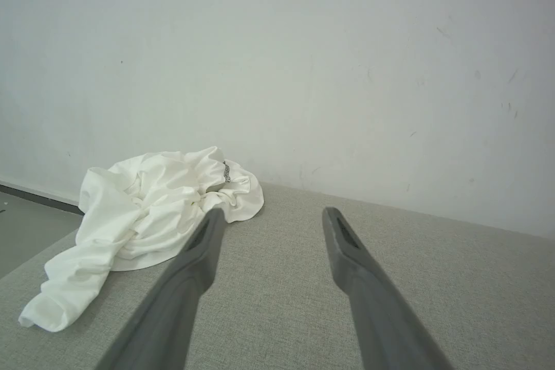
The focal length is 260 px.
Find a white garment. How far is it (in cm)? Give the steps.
Position in the image: (146, 202)
Edge pixels: (89, 169), (147, 267)
Size in the image = √((147 - 89)² + (267 - 169)²) = 114 px
Physical size ≈ 14.1 cm
Depth = focal length × physical size / size in the image = 260 × 14.1 / 114 = 32.2 cm
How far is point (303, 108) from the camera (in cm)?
60.5
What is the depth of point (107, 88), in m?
0.726
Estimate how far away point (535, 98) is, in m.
0.468
